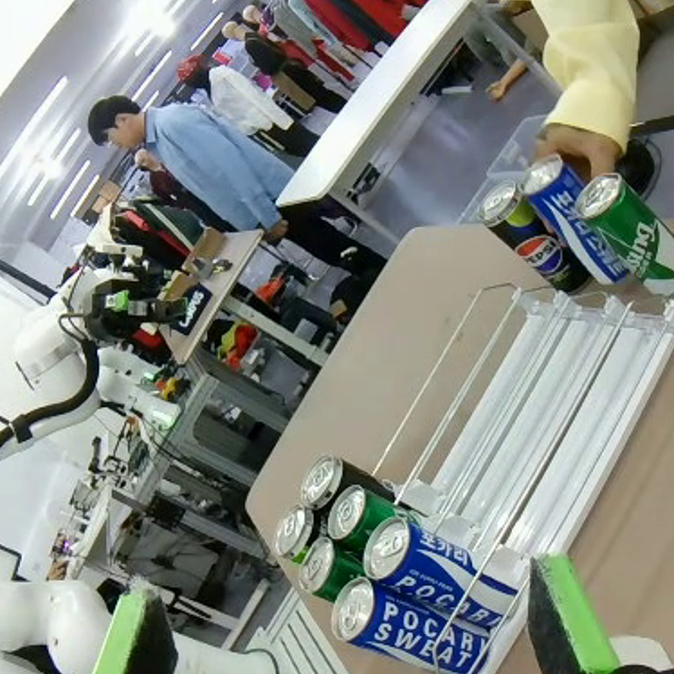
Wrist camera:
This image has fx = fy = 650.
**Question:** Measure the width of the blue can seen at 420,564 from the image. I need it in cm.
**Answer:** 5.1 cm

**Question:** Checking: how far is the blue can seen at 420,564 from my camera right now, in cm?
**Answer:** 48.4 cm

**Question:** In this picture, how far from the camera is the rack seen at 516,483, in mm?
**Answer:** 622 mm

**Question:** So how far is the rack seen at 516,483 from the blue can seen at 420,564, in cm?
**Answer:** 17.5 cm

